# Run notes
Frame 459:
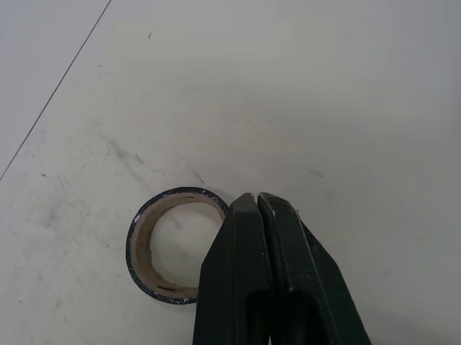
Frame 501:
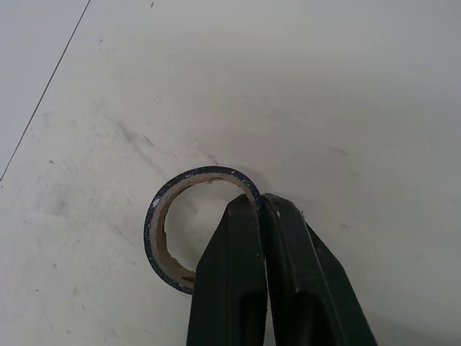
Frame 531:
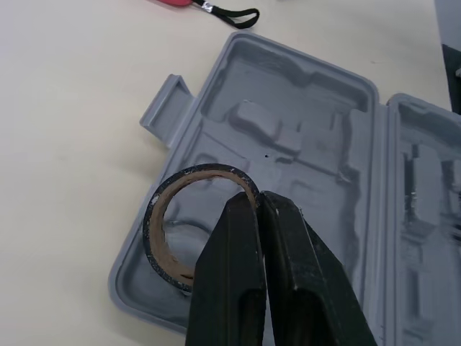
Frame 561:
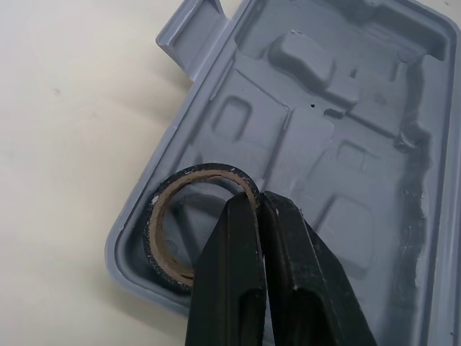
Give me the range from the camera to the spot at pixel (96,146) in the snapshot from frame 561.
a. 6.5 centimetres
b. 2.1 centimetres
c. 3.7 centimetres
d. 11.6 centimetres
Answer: d
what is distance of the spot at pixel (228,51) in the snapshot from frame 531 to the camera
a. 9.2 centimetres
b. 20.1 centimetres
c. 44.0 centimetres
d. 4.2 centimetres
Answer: b
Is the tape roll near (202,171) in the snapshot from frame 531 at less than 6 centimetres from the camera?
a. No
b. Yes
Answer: a
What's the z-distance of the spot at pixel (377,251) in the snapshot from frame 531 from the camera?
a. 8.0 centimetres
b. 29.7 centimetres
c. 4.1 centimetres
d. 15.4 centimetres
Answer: d
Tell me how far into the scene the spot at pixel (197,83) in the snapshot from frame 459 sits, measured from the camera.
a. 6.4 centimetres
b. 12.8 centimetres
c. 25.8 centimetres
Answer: b
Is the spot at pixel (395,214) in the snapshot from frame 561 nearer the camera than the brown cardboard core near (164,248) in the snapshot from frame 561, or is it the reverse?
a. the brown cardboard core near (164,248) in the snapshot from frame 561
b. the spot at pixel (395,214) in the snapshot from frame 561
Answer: a
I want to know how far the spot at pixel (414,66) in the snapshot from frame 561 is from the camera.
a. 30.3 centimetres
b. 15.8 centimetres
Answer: b
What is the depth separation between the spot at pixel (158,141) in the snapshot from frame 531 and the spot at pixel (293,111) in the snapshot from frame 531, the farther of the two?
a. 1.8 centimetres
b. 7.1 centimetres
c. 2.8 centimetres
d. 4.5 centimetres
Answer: c
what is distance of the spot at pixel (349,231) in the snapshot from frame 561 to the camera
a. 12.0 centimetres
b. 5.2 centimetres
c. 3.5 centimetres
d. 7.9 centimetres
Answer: a
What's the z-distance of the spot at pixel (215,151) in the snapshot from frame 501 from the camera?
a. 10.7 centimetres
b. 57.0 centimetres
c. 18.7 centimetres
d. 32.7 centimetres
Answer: a
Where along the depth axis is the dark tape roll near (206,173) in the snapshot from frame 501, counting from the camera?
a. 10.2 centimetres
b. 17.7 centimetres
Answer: a
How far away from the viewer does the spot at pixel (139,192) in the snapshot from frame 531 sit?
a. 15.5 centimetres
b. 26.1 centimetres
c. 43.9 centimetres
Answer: a
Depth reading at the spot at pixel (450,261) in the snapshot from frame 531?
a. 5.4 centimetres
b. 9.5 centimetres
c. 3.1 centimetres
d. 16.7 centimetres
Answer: d
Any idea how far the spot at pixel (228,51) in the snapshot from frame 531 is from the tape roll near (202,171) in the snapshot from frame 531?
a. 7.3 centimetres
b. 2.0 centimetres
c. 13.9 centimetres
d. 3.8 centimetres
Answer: c
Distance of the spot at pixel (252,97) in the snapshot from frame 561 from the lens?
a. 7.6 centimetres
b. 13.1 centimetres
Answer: b
